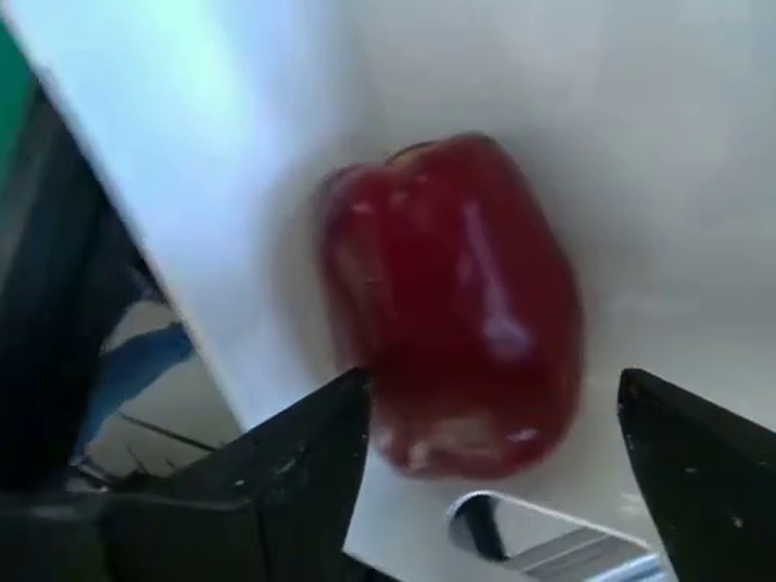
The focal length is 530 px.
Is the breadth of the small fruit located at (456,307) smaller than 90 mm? yes
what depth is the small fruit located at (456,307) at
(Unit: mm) 108 mm
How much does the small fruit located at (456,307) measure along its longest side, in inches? 3.0 in
